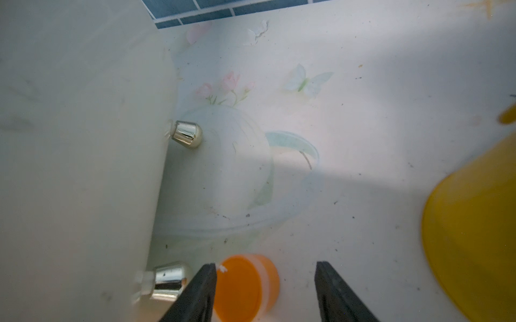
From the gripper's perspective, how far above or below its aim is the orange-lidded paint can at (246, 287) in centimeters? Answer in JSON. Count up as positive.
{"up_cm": -0.9}
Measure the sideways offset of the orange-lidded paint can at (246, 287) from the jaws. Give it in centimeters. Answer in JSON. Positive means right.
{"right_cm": -0.8}
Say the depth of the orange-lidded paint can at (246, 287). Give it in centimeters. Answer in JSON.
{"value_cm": 9.6}
